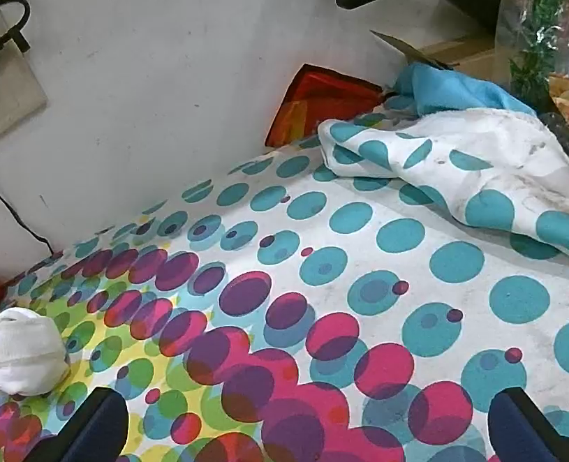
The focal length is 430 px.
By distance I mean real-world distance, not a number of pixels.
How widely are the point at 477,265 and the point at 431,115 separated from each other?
117 millimetres

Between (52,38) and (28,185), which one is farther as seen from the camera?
(28,185)

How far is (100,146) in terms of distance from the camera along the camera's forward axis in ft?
0.991

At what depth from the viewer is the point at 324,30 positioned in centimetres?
28.8

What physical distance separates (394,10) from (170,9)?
6.36 inches

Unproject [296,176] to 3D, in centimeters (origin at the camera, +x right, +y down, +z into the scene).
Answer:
(0.8, -3.6, 28.3)

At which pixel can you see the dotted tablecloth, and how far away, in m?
(449, 296), 0.164 m

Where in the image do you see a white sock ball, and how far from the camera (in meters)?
[24,352], 0.195 meters

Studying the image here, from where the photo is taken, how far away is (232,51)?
28.5 centimetres

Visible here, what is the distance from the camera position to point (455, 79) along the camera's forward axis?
237 millimetres

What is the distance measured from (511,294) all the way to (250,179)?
0.197 meters

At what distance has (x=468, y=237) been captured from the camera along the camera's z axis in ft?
0.605

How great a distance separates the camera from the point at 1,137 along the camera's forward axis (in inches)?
10.84

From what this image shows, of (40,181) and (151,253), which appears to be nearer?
(151,253)

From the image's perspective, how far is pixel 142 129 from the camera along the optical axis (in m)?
0.303

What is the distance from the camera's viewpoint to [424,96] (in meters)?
0.257

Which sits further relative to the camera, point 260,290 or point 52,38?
point 52,38

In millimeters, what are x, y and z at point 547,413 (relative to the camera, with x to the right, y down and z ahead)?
(85, 58, 111)

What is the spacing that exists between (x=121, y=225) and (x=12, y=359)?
6.11 inches
